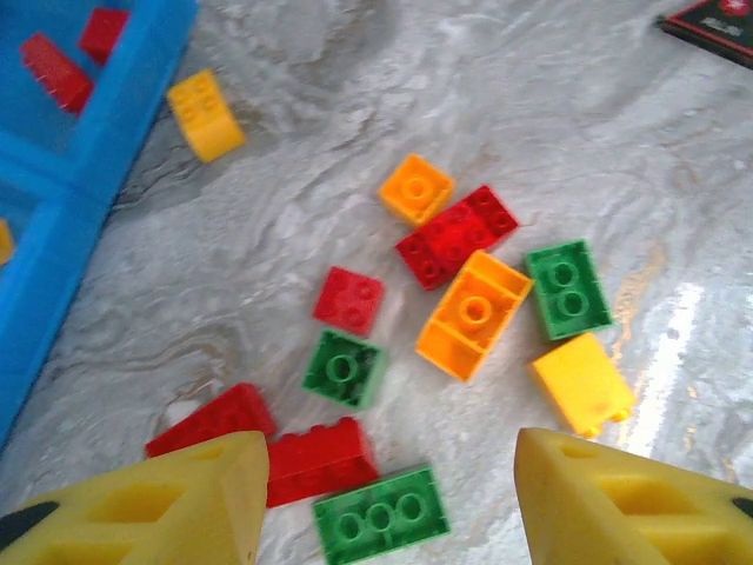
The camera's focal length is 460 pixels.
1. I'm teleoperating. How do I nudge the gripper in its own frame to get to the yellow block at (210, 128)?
11.5 centimeters left / 3.4 centimeters up / 24.0 centimeters forward
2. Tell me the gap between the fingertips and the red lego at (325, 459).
14.2 centimeters
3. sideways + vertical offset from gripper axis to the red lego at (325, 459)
3.0 centimeters left / 10.1 centimeters down
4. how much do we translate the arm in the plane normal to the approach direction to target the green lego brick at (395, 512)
0.4 centimeters right / 13.0 centimeters down
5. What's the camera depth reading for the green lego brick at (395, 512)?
22.8 centimeters
